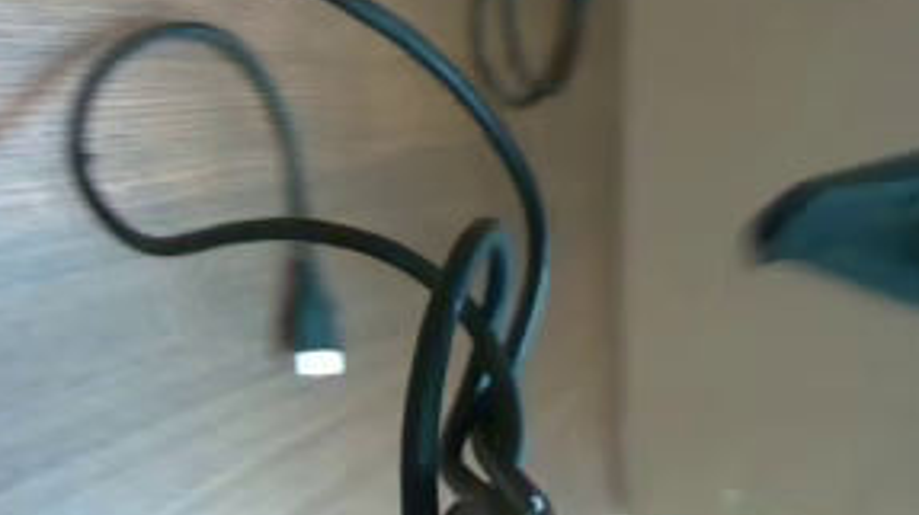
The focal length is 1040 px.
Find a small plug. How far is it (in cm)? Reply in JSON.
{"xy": [312, 340], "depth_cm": 48.7}
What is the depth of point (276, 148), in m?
0.45
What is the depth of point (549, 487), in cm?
82.1
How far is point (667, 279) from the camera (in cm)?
98.0
